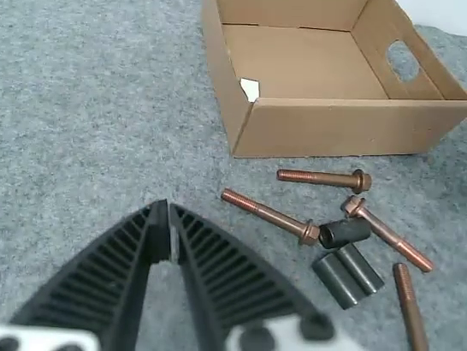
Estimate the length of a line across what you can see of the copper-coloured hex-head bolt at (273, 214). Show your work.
Physical size ≈ 7.2 cm
Endpoints: (228, 188), (317, 239)
Size in the image = √((317 − 228)² + (239 − 188)²) = 103 px
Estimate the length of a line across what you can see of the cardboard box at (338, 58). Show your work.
Physical size ≈ 20.5 cm
Endpoints: (208, 61), (435, 57)
Size in the image = √((435 − 208)² + (61 − 57)²) = 227 px
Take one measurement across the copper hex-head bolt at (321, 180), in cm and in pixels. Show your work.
Physical size ≈ 6.3 cm
Endpoints: (292, 181), (371, 180)
Size in the image = √((371 − 292)² + (181 − 180)²) = 79 px
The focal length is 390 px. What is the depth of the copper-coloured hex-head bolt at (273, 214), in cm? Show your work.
Depth = focal length × physical size / size in the image = 390 × 7.2 / 103 = 27.3 cm
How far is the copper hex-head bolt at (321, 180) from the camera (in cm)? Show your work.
Depth = focal length × physical size / size in the image = 390 × 6.3 / 79 = 31.1 cm
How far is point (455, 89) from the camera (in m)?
0.327
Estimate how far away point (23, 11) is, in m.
0.385
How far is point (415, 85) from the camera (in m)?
0.366
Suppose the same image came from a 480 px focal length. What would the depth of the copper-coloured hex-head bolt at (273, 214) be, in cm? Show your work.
Depth = focal length × physical size / size in the image = 480 × 7.2 / 103 = 33.6 cm
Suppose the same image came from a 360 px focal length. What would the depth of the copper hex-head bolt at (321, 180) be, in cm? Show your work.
Depth = focal length × physical size / size in the image = 360 × 6.3 / 79 = 28.7 cm
